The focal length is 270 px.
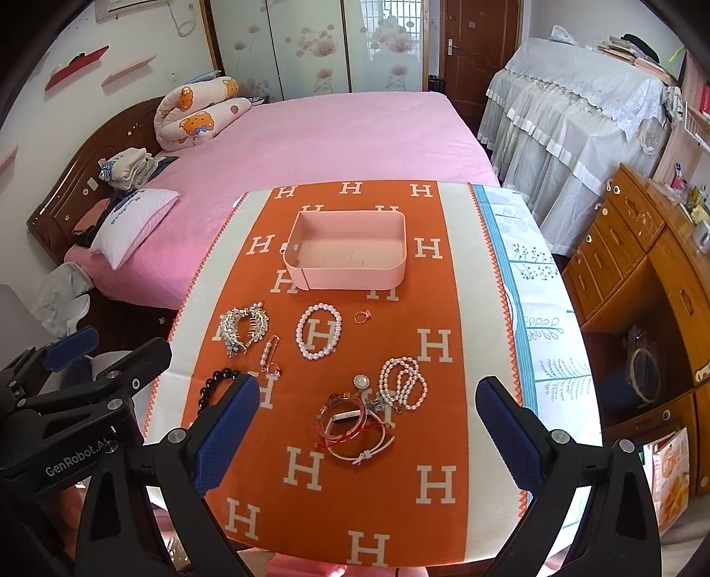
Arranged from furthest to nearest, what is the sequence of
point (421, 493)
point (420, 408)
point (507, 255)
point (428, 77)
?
point (428, 77) > point (507, 255) > point (420, 408) > point (421, 493)

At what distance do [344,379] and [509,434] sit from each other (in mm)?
285

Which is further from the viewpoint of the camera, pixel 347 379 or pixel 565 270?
pixel 565 270

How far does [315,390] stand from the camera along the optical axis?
0.338 metres

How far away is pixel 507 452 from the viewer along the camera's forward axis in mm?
76

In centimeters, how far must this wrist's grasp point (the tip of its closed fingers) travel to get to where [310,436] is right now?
22.9

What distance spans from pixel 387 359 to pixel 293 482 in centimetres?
20.4

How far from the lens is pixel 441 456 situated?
0.935ft

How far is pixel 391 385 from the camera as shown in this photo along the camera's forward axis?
1.111 feet

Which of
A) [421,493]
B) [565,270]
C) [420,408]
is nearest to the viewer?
[421,493]

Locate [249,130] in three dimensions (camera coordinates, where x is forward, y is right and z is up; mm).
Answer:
(1219, -672, 995)

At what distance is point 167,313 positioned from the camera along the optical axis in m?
1.228

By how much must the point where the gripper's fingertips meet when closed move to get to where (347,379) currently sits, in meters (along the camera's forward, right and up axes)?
(0.217, -0.026, -0.061)

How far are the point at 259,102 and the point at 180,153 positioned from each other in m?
1.004

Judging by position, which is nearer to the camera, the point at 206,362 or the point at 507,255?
the point at 206,362

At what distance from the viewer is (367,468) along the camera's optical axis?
282 mm

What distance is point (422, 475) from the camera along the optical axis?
0.273 m

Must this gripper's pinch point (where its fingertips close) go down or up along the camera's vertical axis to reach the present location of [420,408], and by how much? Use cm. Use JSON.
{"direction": "down", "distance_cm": 9.4}

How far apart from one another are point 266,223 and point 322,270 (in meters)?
0.233

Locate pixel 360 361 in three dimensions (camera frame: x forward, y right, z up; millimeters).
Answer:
(359, -9, -76)

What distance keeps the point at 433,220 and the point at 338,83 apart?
3135mm

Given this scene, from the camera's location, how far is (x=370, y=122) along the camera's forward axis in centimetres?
113.4

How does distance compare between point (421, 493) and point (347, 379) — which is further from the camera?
point (347, 379)

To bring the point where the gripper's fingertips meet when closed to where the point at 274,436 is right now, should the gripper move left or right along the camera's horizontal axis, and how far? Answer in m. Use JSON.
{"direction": "left", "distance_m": 0.118}

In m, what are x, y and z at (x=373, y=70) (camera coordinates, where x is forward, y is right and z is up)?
(2.247, 0.081, 2.649)

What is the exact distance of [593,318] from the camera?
104.5cm

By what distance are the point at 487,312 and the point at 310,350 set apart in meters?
0.270
